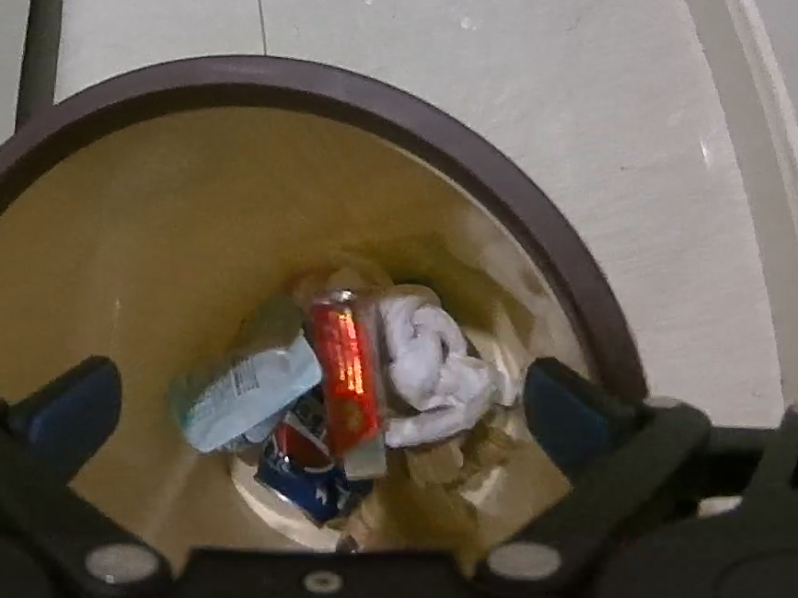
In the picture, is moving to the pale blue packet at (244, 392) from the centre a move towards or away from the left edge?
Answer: towards
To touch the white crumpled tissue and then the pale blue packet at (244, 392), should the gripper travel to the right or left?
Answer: left
